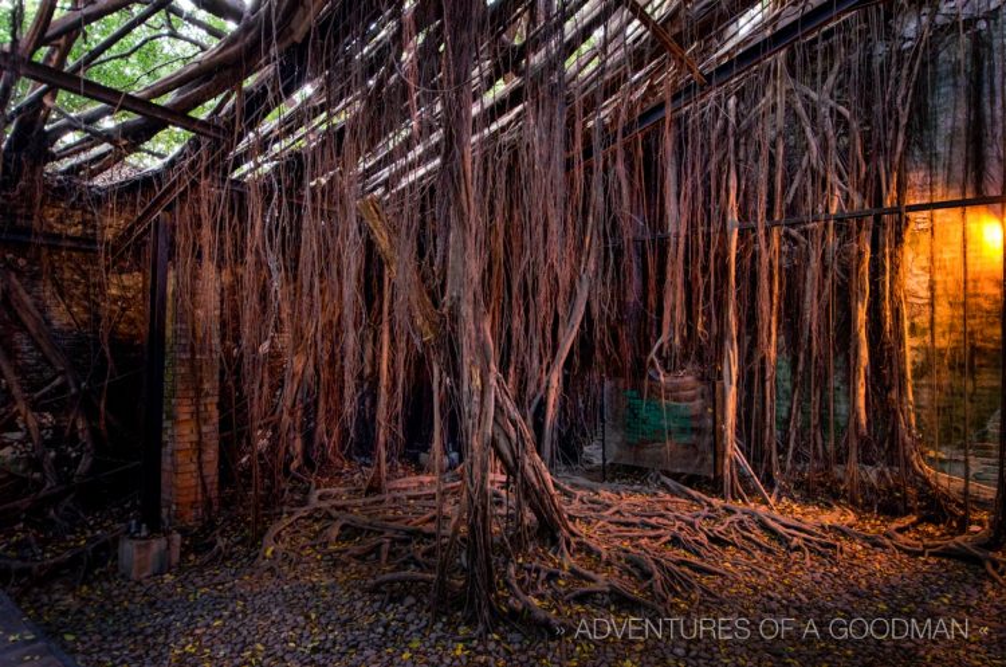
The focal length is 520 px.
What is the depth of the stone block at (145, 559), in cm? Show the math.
Endpoints: (118, 555), (179, 555)
Physical span ≈ 38.0 cm
Span in pixels = 179 − 118 = 61 px
Depth = focal length × physical span ÷ span in pixels = 520 × 38.0 ÷ 61 = 323.9 cm
